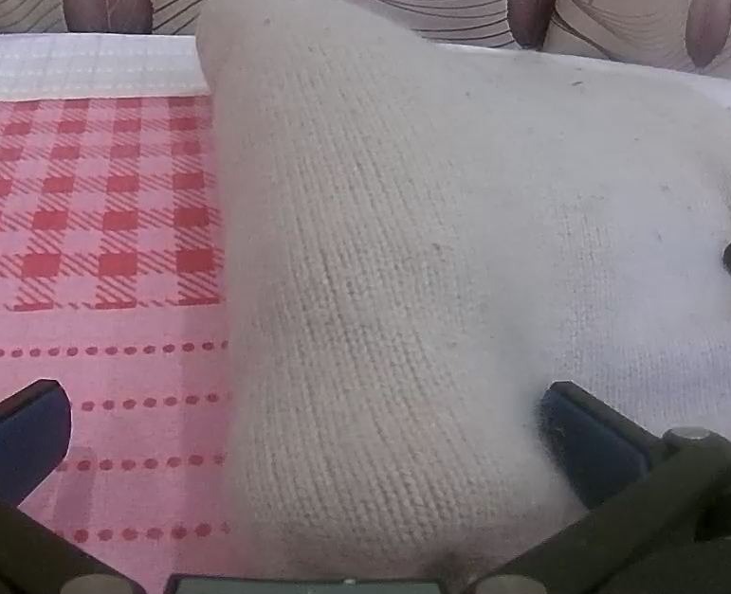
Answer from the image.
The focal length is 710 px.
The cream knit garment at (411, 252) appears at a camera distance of fourteen centimetres.
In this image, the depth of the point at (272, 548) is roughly eleven centimetres.
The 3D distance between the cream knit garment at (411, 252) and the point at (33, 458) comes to eight centimetres.
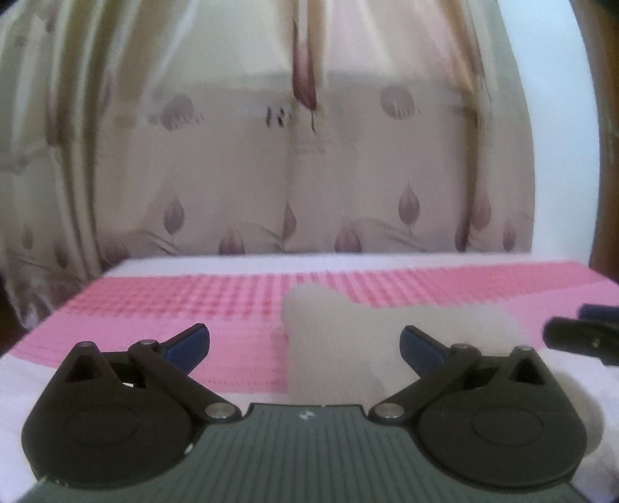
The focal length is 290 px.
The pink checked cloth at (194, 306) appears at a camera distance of thirty-nine centimetres.
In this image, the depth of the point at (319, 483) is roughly four centimetres.
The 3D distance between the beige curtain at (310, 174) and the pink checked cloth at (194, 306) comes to thirty-two centimetres.
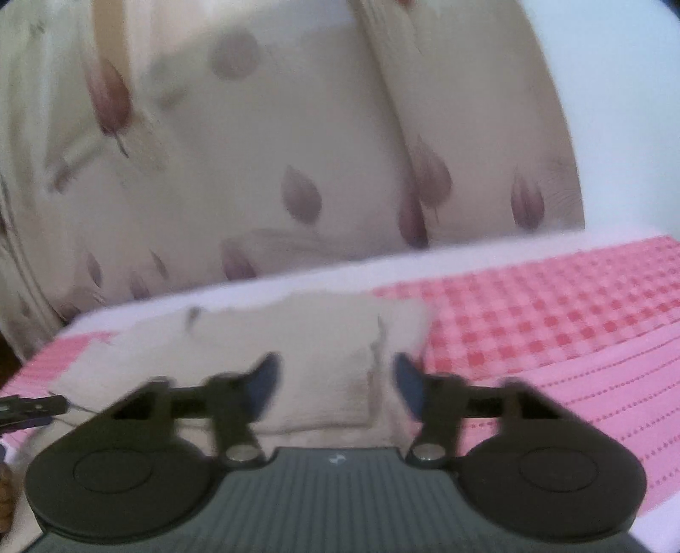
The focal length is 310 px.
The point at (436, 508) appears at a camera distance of four centimetres.
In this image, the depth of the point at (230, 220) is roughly forty-five centimetres.
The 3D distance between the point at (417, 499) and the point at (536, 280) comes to thirty-one centimetres.
